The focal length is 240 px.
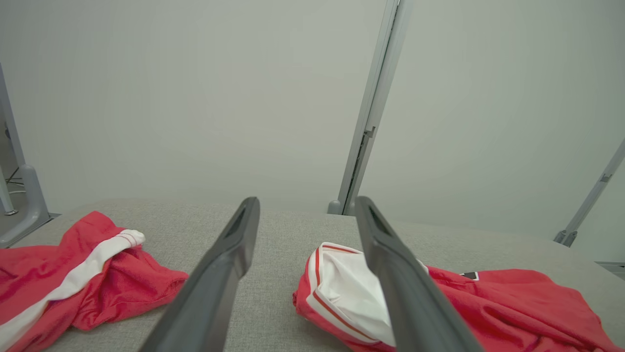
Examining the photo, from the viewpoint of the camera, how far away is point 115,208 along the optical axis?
1.182 feet

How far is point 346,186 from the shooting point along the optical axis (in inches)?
31.51

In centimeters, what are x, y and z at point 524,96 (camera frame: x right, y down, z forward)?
(68.1, -29.5, 74.3)

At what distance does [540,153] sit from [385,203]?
0.593 m

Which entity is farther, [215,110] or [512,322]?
[215,110]

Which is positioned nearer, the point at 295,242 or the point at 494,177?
the point at 295,242

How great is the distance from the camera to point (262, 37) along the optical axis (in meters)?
0.607

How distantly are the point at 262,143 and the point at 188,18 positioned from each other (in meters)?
0.353

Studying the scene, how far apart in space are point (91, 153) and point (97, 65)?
243mm

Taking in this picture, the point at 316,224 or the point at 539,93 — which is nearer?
the point at 316,224

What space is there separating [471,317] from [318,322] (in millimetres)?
152

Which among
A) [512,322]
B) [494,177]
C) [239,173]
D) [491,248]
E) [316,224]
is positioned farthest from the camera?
[494,177]

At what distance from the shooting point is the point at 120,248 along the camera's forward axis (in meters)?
0.231

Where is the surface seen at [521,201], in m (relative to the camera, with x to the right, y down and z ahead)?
(0.808, 0.054, 0.903)

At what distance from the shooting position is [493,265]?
0.423 meters

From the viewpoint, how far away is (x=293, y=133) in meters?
0.710

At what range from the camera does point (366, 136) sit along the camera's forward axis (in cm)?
75.2

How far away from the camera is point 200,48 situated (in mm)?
598

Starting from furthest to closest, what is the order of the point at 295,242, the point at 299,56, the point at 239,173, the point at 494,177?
1. the point at 494,177
2. the point at 239,173
3. the point at 299,56
4. the point at 295,242

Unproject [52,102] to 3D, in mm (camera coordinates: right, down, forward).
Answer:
(-695, -227, 597)

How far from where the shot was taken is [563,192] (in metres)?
0.912

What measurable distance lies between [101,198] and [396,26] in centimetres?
100.2

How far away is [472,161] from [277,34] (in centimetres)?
73.8
